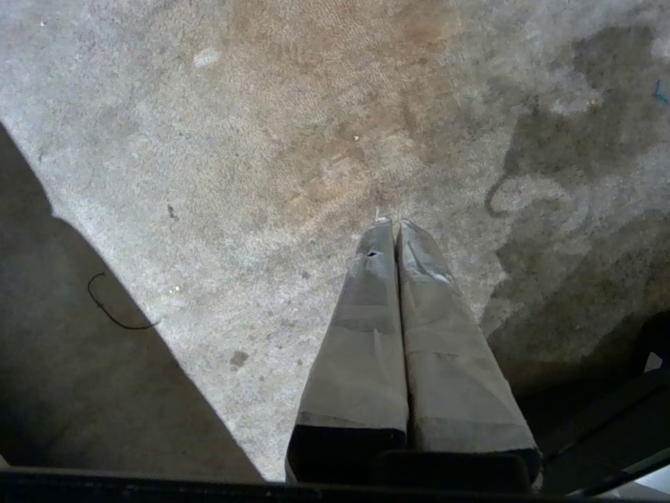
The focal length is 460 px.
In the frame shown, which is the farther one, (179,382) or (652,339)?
(179,382)

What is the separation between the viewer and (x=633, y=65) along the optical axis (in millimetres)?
436

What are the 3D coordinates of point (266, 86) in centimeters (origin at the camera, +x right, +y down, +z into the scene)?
(-7.1, -16.9, 47.2)

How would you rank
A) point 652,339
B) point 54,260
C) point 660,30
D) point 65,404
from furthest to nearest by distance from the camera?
1. point 65,404
2. point 54,260
3. point 652,339
4. point 660,30

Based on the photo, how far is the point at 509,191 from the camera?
1.556 feet

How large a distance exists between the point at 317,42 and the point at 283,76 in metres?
0.048

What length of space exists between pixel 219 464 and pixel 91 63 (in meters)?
0.494

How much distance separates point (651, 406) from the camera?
0.310 meters

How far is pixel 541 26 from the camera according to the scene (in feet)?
1.429

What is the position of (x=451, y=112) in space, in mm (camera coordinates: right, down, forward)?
(119, -142, 462)

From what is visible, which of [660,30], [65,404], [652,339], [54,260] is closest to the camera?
[660,30]

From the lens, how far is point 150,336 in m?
0.549

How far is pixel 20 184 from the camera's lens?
1.701 feet

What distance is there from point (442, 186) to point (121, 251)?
368mm

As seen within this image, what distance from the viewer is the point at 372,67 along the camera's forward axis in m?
0.458

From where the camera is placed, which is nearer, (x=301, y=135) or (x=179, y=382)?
(x=301, y=135)

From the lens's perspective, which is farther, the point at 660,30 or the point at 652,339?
the point at 652,339

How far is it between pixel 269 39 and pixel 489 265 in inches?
13.00

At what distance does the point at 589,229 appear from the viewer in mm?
476

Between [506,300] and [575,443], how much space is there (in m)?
0.185

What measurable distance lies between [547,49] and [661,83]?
11.9cm

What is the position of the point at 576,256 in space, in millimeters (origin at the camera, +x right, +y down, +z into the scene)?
(263, 6, 484)

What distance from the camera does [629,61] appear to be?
43.6 cm
